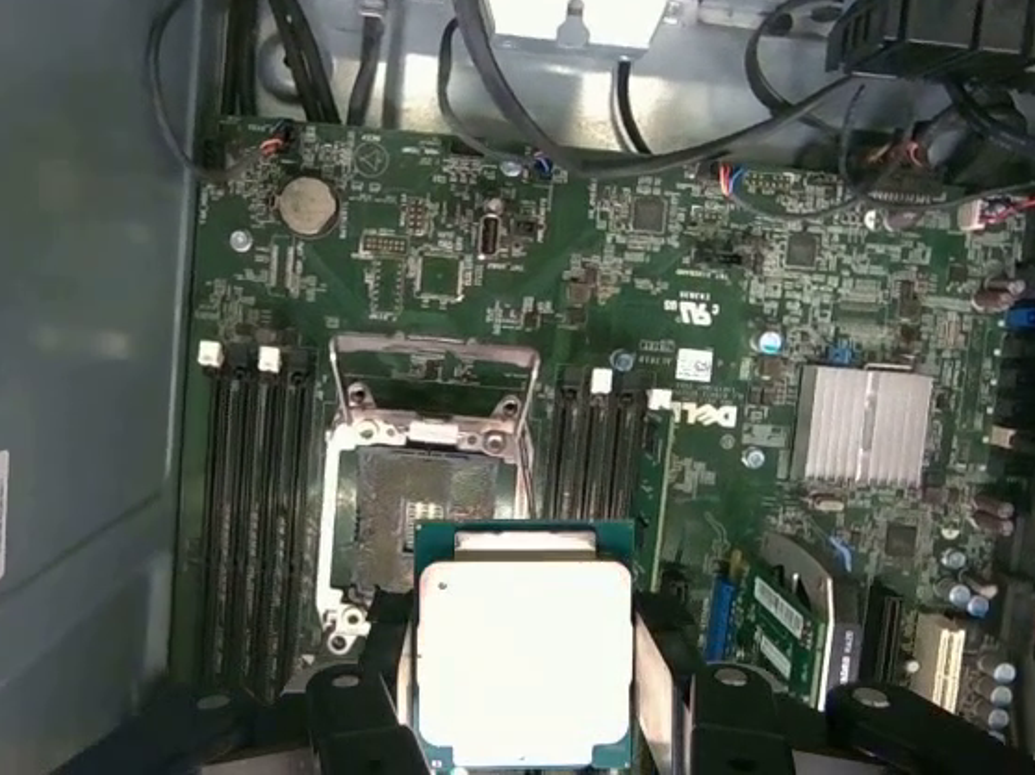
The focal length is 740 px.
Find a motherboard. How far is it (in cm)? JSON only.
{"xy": [440, 330], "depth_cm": 27.3}
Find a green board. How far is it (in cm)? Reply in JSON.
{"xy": [646, 269], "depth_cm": 27.4}
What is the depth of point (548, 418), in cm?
27.6
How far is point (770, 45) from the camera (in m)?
0.284
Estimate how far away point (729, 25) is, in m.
0.284
